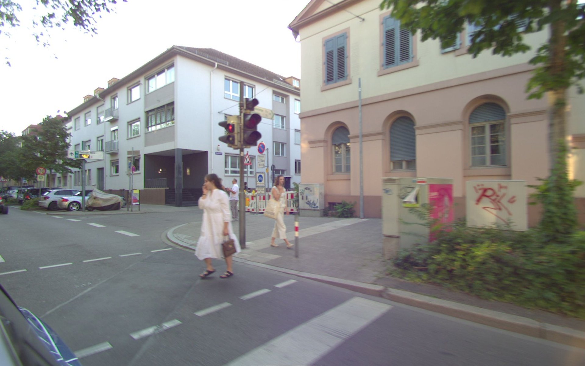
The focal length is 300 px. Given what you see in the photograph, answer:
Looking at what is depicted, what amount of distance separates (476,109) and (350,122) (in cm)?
437

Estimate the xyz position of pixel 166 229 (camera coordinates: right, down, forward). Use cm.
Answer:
(-474, 180, 1182)

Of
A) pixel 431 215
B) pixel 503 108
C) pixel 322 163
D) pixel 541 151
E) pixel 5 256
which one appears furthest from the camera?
pixel 322 163

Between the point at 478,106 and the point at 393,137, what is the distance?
114 inches

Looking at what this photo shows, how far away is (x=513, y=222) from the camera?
6.60m

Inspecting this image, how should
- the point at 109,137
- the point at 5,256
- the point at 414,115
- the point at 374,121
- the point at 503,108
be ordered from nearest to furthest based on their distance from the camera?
the point at 5,256 → the point at 503,108 → the point at 414,115 → the point at 374,121 → the point at 109,137

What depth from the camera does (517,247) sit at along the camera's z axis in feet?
15.7

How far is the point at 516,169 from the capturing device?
8.76 metres

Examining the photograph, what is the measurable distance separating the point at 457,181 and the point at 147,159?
23.0 metres

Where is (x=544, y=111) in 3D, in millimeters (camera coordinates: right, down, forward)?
(7078, -1888, 8381)

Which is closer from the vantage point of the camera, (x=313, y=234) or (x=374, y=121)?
(x=313, y=234)

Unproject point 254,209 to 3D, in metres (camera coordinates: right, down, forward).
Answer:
(-1.83, 1.48, 16.67)

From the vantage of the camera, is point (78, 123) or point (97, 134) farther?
point (78, 123)

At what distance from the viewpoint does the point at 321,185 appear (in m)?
13.3

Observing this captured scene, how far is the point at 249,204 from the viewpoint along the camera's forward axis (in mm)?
16705

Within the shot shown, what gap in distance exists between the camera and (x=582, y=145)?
8.15 metres

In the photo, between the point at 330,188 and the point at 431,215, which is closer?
the point at 431,215

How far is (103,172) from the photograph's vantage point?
31.7 meters

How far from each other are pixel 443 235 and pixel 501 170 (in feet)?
21.5

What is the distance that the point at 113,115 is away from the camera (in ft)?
98.4

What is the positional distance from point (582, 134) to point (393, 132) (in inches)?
206

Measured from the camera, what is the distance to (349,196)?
41.5 ft

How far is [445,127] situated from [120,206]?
719 inches
